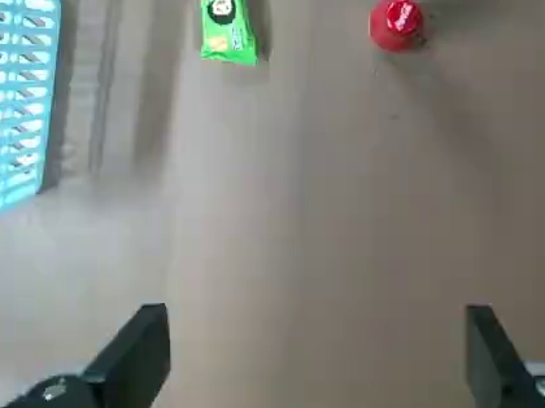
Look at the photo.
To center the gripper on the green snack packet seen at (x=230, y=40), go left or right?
Left.
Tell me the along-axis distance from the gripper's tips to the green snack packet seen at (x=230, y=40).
0.394 m.
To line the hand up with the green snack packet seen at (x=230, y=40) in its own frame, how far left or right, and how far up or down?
Left by 0.119 m; up by 0.110 m.
